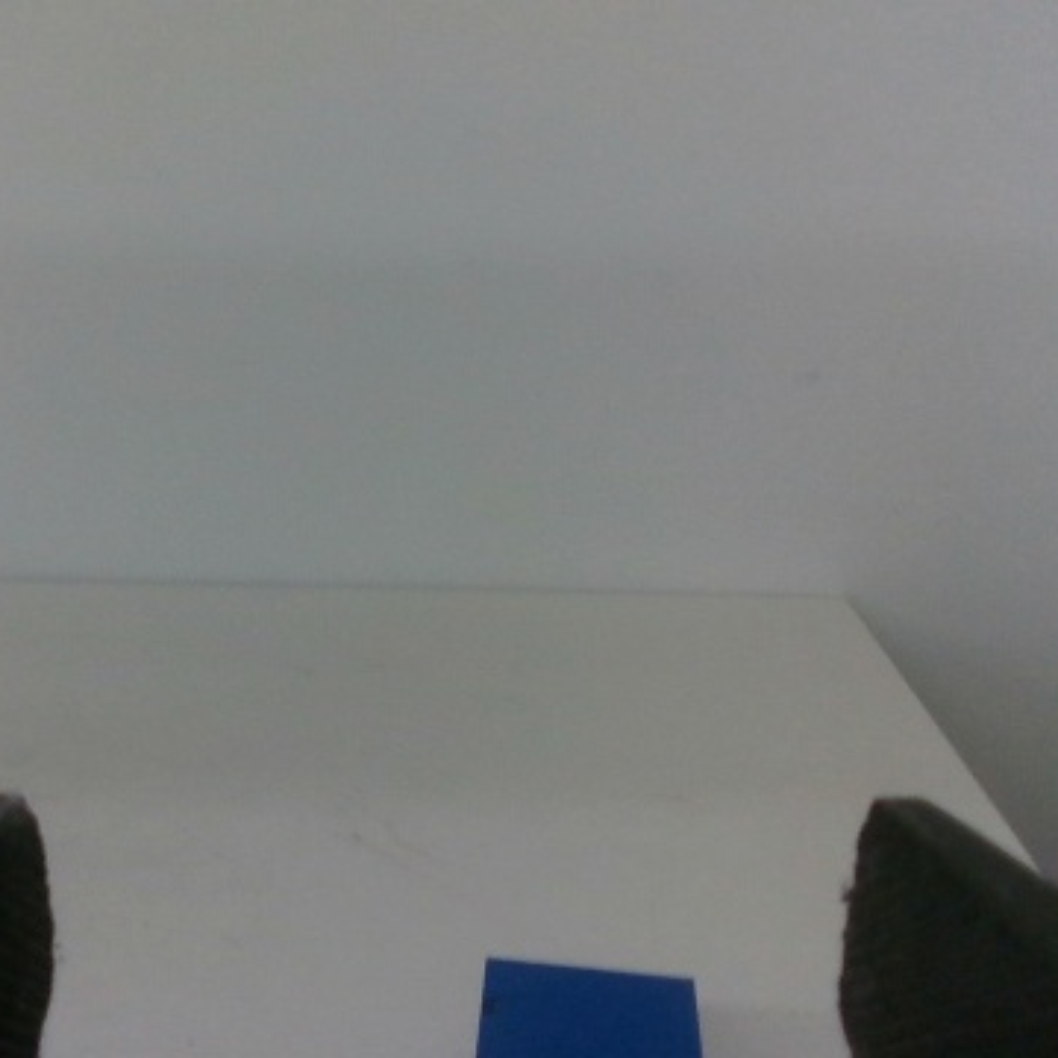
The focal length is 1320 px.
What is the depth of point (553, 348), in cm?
62.3
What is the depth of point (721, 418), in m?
0.631
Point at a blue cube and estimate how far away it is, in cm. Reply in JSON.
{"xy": [592, 1009], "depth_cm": 33.0}
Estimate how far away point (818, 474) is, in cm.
63.9
